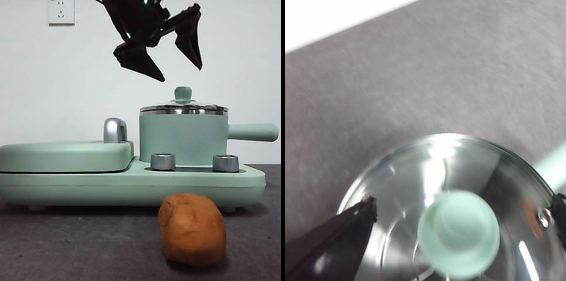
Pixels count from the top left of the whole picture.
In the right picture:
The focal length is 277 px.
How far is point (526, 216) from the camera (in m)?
0.20
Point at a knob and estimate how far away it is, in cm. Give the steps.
Location: (459, 235)
Endpoints: (426, 208), (492, 262)
Size in pixels = √((492 - 426)² + (262 - 208)²) = 85 px
Real size ≈ 4.8 cm
Depth = focal length · real size / size in pixels = 277 · 4.8 / 85 = 15.6 cm
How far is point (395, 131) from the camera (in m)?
0.39
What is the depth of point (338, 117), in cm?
39.3
